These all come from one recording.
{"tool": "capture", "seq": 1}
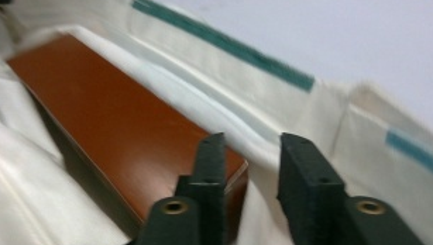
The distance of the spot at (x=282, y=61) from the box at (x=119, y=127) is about 17.2 centimeters.
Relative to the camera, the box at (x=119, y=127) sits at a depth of 16.0 centimeters.
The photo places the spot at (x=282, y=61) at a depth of 27.9 centimeters.
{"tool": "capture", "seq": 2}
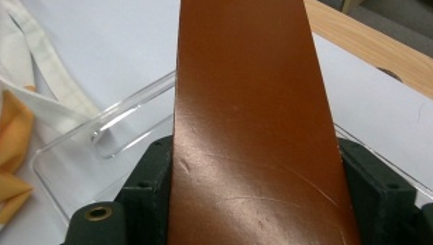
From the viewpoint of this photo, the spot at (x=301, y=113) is 9.2 centimeters away.
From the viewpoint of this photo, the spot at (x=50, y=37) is 37.3 centimeters away.
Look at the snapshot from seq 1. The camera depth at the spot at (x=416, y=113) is 21.5 centimeters.
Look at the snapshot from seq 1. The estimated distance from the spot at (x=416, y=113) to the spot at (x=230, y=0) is 25.5 centimeters.
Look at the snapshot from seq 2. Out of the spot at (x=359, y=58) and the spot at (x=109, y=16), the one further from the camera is the spot at (x=109, y=16).
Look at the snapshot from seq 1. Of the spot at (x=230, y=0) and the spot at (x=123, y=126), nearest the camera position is the spot at (x=123, y=126).
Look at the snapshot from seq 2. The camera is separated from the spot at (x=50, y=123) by 24.0 centimeters.
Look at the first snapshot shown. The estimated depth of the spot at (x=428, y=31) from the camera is 29.4 centimeters.
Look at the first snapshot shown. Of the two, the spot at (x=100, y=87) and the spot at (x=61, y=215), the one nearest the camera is the spot at (x=61, y=215).
